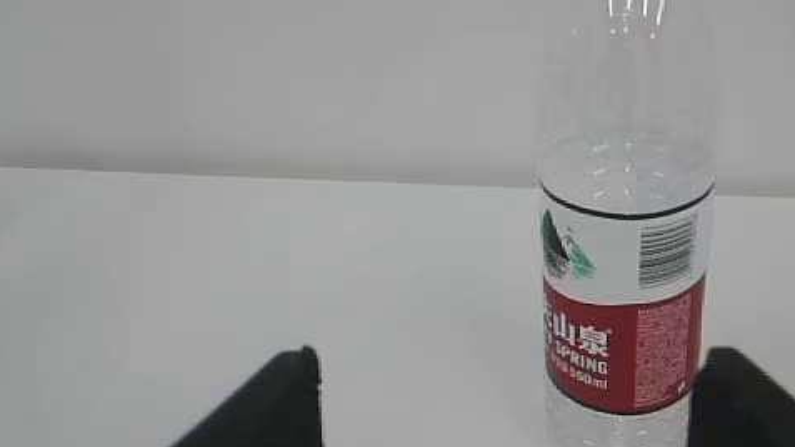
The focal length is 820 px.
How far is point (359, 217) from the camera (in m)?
0.518
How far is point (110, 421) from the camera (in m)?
0.373
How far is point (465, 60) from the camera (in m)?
0.520
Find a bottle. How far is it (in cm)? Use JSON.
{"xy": [627, 92], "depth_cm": 26.0}
